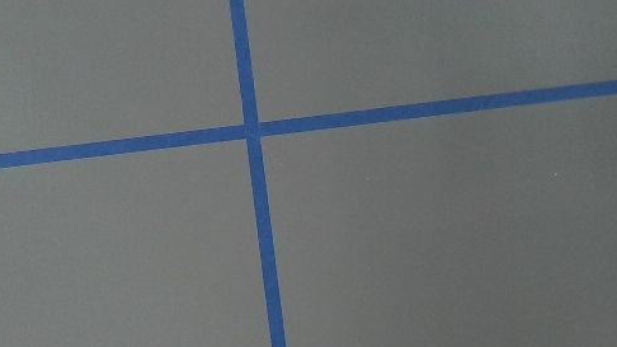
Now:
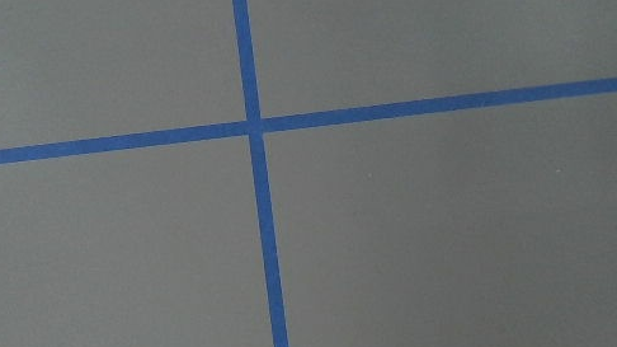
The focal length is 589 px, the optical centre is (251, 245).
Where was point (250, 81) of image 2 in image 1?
[248, 85]
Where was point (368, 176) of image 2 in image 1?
[366, 179]
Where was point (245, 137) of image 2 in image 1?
[243, 141]
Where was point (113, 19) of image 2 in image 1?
[111, 23]
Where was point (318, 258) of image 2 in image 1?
[316, 262]
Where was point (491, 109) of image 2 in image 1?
[489, 113]
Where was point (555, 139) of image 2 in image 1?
[553, 142]
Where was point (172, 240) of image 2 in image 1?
[170, 245]
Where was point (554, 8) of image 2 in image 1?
[551, 11]
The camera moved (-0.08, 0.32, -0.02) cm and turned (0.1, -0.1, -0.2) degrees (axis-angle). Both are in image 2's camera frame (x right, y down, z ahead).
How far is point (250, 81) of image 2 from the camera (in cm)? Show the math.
Match in image 1: (248, 85)
Lens distortion: small
Corrected for the turn = (248, 85) rotated by (-0.1, 0.1, 0.2) degrees = (250, 86)
Shift in y = 86 - 81 = 5 px, too small to triangulate
Depth by eye ≈ 41.1 cm
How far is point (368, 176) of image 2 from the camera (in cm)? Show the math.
Match in image 1: (366, 179)
Lens distortion: small
Corrected for the turn = (366, 179) rotated by (-0.1, 0.1, 0.2) degrees = (367, 180)
Shift in y = 180 - 176 = 4 px, too small to triangulate
Depth by eye ≈ 40.8 cm
